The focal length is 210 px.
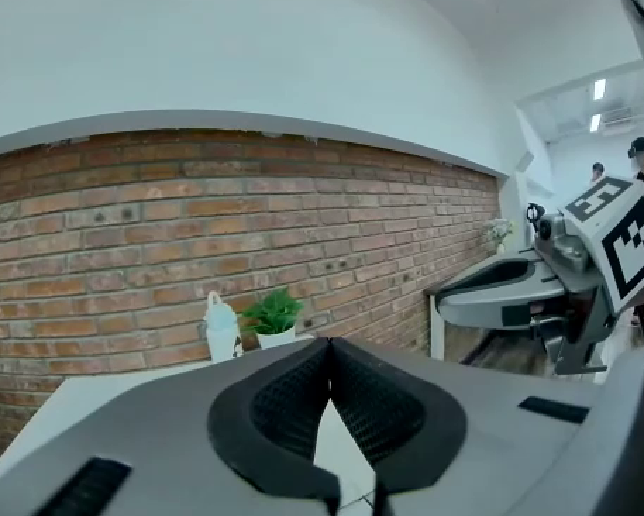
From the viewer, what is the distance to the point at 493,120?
1410 mm

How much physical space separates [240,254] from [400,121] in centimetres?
82.9

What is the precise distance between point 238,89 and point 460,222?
1.405m

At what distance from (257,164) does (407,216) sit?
72.9cm

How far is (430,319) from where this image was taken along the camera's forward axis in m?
1.059

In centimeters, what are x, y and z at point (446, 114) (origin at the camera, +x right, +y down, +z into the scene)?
(72.0, -81.3, 95.5)

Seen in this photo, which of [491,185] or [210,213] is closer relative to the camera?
[210,213]

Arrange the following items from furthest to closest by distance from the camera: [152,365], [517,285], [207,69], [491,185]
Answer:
[491,185]
[152,365]
[207,69]
[517,285]

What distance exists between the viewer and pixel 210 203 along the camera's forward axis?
58.0cm

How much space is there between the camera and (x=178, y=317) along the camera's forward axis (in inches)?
21.52

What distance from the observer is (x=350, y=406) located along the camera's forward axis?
9.2 cm

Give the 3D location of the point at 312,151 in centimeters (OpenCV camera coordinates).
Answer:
(-3.8, -39.6, 72.9)

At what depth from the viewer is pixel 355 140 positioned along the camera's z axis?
2.451 feet

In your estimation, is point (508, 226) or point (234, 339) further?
point (508, 226)

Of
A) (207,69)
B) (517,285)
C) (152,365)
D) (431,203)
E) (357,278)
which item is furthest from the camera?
(431,203)

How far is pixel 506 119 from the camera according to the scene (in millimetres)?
1391

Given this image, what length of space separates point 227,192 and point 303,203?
0.257 metres

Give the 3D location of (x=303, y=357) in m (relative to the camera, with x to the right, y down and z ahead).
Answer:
(-0.008, 0.046, 0.093)

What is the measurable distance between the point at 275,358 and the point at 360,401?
41 mm

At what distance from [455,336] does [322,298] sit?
104.8 centimetres

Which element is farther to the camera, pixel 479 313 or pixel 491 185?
pixel 491 185

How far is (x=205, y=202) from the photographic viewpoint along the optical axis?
57.2 cm

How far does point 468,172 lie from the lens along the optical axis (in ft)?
4.386
